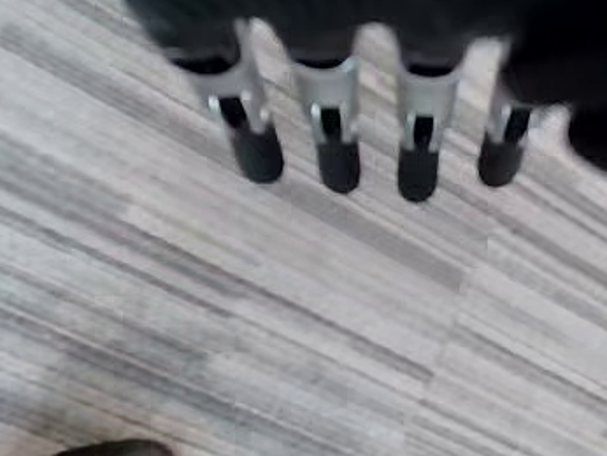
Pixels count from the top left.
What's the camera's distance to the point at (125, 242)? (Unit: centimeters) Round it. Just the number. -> 60
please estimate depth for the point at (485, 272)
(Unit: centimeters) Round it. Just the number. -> 64
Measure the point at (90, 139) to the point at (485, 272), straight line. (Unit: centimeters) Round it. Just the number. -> 46
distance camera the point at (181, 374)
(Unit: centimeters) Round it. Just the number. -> 57
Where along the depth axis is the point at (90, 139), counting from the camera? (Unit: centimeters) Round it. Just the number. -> 62
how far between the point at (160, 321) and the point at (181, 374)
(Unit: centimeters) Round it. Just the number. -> 6
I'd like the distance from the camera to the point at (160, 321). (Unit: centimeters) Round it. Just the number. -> 58
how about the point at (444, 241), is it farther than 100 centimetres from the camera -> No.
